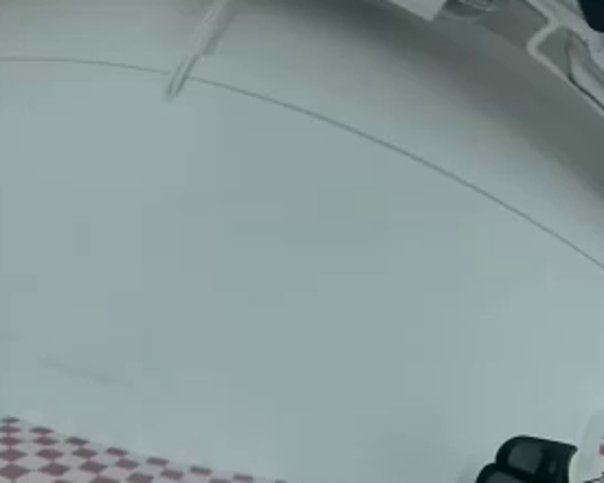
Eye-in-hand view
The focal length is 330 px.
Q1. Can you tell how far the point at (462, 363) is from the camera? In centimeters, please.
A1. ~114.0cm

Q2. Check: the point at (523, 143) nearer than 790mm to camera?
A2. nope

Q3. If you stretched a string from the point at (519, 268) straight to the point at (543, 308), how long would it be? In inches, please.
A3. ~9.1in

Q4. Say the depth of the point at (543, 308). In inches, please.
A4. ~50.2in

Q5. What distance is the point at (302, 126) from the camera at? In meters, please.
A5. ~1.411m

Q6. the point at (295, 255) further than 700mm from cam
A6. yep

